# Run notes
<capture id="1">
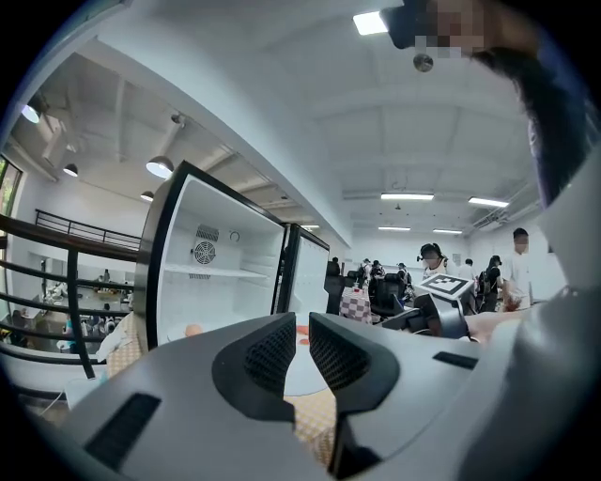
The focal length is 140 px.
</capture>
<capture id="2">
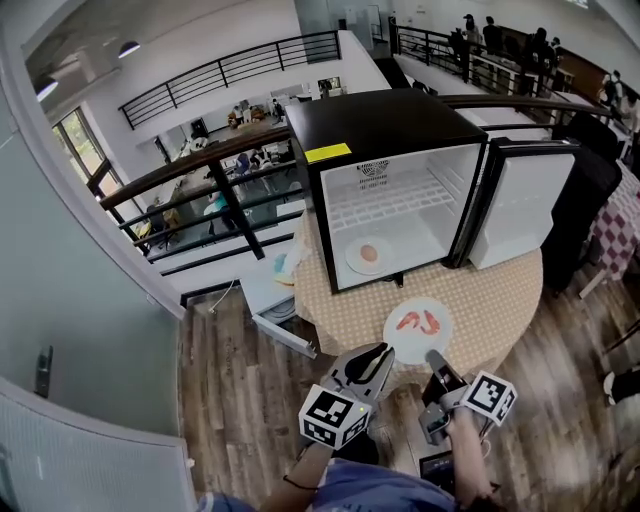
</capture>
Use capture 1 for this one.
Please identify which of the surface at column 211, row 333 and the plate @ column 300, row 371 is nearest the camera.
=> the surface at column 211, row 333
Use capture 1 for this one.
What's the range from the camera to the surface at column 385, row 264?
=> roughly 5.02 m
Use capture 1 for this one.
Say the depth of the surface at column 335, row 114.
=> roughly 1.93 m
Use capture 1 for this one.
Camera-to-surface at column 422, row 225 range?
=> roughly 4.69 m
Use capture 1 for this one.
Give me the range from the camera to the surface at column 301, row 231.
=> roughly 0.58 m
